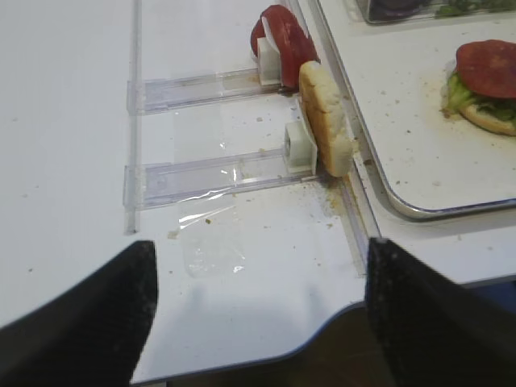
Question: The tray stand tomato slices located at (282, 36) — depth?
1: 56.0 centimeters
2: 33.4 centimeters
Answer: 2

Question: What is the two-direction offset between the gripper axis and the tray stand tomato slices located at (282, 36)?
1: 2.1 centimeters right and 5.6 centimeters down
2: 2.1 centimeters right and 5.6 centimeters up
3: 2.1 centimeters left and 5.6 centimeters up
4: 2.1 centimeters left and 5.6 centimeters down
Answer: 2

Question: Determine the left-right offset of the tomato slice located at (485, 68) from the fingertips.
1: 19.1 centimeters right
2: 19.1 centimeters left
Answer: 1

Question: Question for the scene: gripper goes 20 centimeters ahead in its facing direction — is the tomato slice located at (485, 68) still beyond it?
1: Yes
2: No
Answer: 1

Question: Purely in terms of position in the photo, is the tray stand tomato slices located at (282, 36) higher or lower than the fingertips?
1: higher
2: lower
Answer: 1

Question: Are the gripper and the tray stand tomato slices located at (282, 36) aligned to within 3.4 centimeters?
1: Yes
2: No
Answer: 2

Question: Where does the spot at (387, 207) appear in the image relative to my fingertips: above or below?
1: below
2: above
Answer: 2

